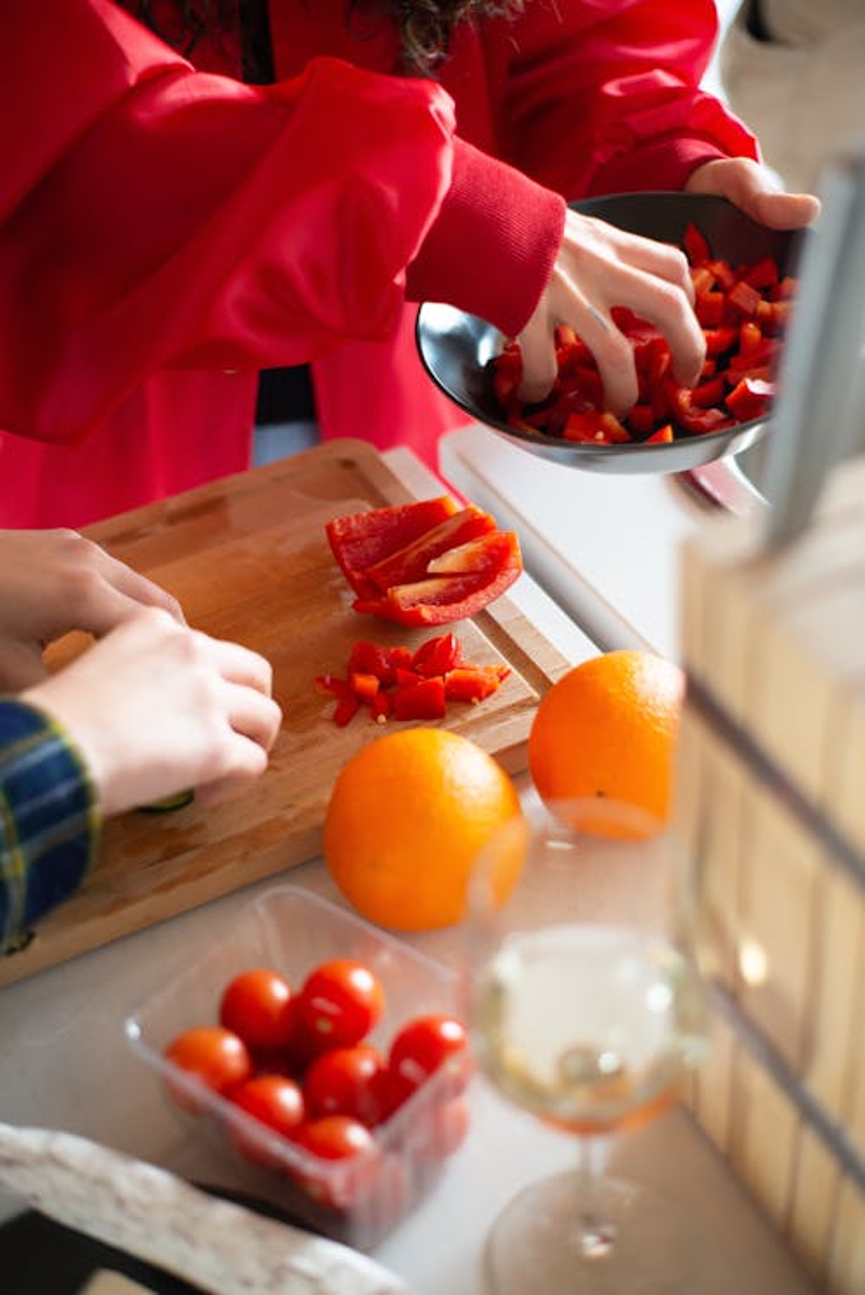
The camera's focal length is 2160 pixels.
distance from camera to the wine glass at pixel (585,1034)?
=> 73.4 centimeters
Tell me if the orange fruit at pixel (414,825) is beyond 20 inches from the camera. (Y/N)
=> Y
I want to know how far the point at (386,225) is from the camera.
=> 100.2 centimeters
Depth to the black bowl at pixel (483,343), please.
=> 111.2 centimeters
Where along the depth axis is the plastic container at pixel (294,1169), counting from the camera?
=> 76.3 centimeters
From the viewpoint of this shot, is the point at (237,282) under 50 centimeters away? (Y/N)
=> N
